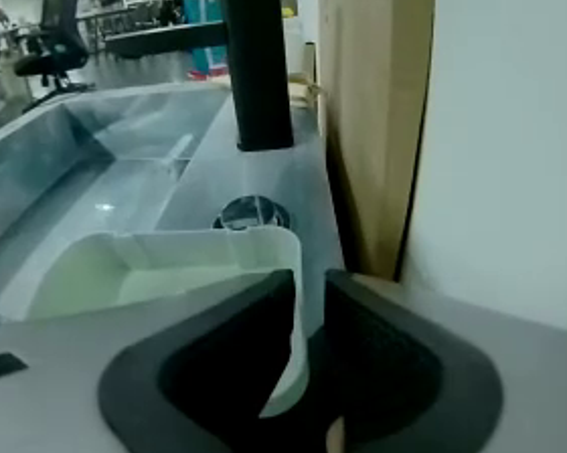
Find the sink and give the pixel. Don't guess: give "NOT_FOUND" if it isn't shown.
column 41, row 178
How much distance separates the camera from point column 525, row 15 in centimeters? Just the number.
4.4
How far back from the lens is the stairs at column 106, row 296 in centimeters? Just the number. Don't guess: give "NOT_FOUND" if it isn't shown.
NOT_FOUND
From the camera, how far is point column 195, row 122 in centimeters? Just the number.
50.7
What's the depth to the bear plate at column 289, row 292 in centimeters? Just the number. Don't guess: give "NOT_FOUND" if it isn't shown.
NOT_FOUND
